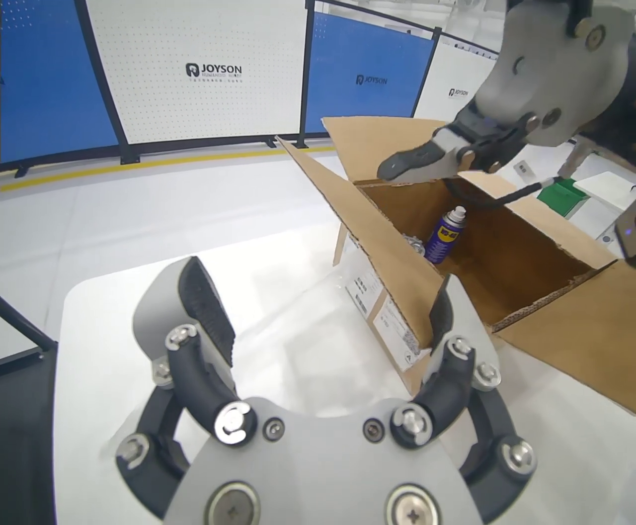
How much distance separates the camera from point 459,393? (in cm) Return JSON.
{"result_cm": 6.7}

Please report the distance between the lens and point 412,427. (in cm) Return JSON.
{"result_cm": 6.1}

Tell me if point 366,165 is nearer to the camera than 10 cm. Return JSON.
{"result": false}

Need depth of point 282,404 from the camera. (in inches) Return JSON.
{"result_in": 10.6}

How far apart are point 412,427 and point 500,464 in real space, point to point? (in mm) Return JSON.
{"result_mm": 30}

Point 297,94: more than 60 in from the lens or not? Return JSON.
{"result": true}

